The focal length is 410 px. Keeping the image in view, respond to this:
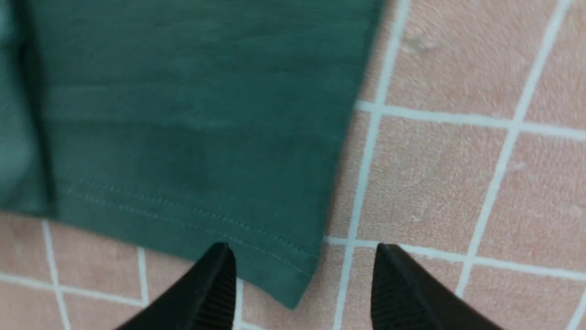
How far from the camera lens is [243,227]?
0.143 metres

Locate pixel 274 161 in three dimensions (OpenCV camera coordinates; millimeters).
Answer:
(-6, -3, 132)

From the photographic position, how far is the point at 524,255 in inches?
5.17

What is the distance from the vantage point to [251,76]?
124mm

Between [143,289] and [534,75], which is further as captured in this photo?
[143,289]

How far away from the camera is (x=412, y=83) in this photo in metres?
0.115

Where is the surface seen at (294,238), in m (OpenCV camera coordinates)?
(0.000, 0.023, 0.140)

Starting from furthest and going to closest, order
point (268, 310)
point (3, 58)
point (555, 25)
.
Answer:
point (268, 310), point (3, 58), point (555, 25)

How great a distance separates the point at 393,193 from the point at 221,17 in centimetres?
7.4

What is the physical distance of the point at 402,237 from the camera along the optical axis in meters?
0.135

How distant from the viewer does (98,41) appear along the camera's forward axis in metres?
0.127

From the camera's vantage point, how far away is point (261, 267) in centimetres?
14.7

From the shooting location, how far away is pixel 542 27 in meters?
0.105

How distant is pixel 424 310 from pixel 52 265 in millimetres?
152

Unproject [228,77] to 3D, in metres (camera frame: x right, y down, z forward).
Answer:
(-0.020, -0.028, 0.125)

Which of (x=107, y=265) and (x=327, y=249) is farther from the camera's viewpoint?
(x=107, y=265)

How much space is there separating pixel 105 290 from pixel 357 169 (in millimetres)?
116

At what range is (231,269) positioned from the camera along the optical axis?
11.1cm

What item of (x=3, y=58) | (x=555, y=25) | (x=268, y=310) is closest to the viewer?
(x=555, y=25)

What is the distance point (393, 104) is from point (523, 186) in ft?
0.150

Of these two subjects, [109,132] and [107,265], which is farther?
[107,265]

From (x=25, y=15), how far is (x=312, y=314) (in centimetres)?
13.8

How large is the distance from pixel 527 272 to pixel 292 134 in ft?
0.288
